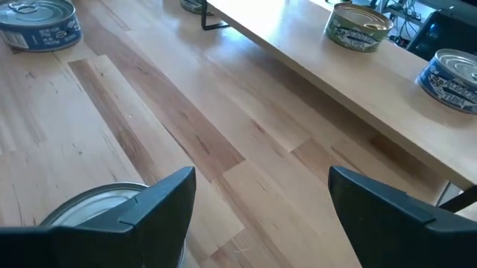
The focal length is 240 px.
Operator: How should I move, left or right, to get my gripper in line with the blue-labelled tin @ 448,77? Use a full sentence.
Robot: The blue-labelled tin @ 448,77 lies to the gripper's right.
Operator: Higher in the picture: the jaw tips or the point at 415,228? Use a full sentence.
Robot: In the picture, the jaw tips appear higher than the point at 415,228.
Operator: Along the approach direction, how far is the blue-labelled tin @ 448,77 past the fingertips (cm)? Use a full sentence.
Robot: The remaining forward travel before the fingers are even with the blue-labelled tin @ 448,77 is 17.6 cm.
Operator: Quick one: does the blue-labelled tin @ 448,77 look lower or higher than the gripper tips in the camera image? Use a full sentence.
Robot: The blue-labelled tin @ 448,77 is higher in the camera image.
